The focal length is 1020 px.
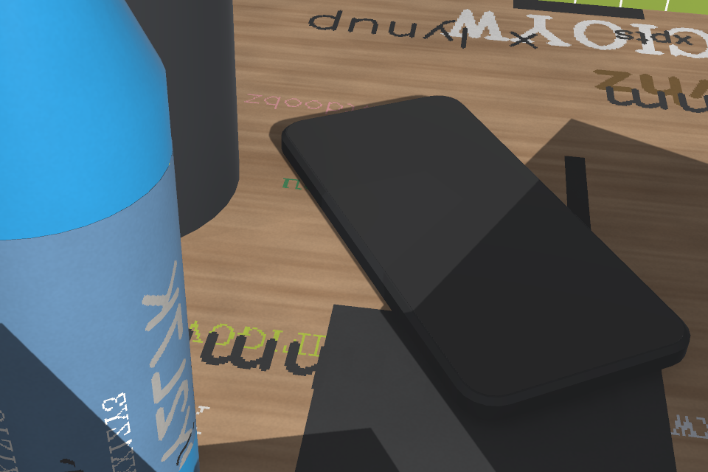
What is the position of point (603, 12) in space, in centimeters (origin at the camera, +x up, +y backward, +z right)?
(10.1, -46.4, 11.3)

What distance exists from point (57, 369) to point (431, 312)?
12.1 cm

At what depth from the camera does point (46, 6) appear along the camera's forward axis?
0.158 m

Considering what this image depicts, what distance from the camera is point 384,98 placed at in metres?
0.394

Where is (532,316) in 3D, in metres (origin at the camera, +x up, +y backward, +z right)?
(-0.022, -0.282, 0.049)

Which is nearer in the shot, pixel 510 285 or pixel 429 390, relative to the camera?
pixel 429 390

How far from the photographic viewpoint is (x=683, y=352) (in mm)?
277

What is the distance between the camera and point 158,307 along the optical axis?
19.6cm

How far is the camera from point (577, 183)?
351 millimetres

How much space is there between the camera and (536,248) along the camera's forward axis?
12.06 inches

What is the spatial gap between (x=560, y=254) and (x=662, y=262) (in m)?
0.037

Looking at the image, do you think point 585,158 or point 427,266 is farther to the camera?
point 585,158

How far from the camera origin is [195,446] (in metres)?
0.237

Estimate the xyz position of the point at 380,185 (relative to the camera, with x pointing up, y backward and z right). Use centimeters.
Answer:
(1.6, -33.1, 0.8)

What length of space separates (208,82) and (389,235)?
0.070 metres

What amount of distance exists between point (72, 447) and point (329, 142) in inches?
6.87

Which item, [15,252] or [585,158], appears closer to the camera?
[15,252]

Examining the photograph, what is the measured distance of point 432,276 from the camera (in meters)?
0.294

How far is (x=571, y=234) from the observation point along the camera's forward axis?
1.026 ft

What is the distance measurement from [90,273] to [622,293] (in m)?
0.167

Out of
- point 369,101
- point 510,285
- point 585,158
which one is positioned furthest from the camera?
point 369,101

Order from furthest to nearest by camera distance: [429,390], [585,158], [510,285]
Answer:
[585,158] → [510,285] → [429,390]
